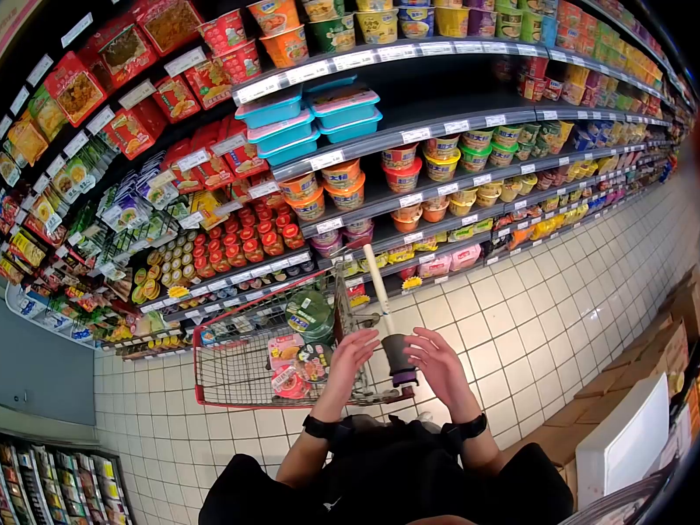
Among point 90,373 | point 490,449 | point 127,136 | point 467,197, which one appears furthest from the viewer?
point 90,373

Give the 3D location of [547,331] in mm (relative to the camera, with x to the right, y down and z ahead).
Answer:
(1505, 504, 1586)

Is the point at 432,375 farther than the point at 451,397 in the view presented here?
Yes

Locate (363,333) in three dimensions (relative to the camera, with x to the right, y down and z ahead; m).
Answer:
(0.029, 0.150, 0.561)

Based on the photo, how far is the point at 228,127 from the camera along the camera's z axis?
0.661 metres

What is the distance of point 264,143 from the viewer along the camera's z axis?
649 mm

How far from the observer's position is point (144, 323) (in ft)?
4.677

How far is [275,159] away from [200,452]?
6.507 feet

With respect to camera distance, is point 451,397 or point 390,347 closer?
point 451,397

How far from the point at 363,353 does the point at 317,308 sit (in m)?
0.378

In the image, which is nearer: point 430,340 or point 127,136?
point 430,340

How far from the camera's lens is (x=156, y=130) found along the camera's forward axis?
2.040 feet

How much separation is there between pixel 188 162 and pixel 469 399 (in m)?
0.899

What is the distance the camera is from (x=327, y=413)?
0.457m

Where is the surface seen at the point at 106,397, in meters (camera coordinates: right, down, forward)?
(-2.262, 1.318, 1.534)

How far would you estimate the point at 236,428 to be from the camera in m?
1.468

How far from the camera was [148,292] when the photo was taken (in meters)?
1.098

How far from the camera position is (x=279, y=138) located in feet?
2.102

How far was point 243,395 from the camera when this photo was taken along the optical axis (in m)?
1.151

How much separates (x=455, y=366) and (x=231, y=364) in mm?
1174

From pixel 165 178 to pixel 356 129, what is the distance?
0.588 meters

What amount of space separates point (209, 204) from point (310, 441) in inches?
36.04

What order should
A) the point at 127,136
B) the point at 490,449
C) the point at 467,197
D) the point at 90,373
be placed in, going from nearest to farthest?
the point at 490,449
the point at 127,136
the point at 467,197
the point at 90,373
